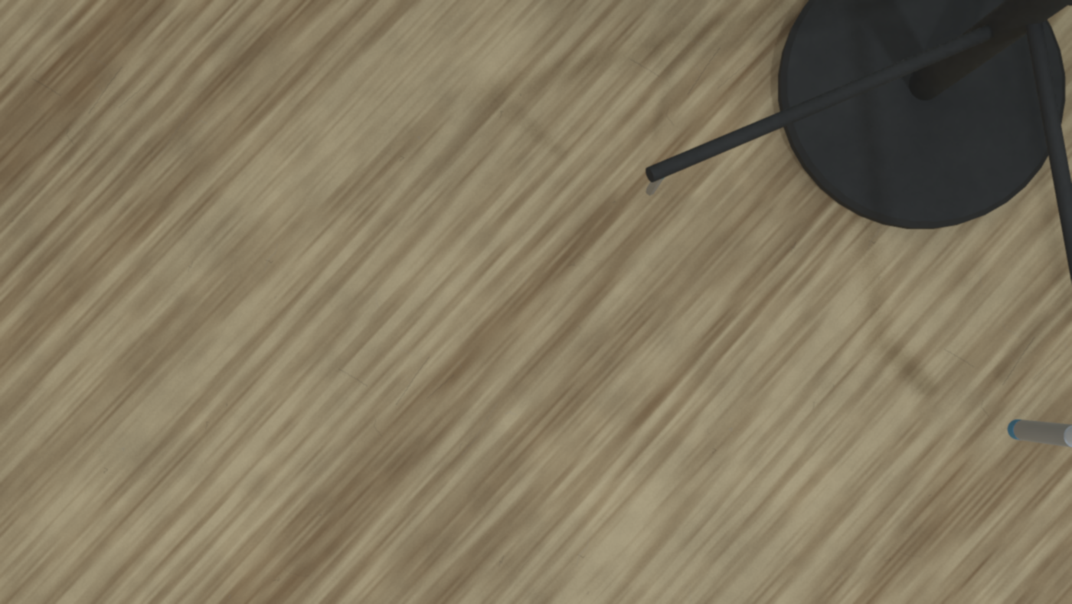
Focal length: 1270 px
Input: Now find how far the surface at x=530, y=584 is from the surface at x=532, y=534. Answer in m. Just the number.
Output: 0.026
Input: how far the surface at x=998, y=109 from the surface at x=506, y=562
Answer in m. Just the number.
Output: 0.354
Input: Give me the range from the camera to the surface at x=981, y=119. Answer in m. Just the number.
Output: 0.674
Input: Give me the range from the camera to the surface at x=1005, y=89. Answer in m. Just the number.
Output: 0.675
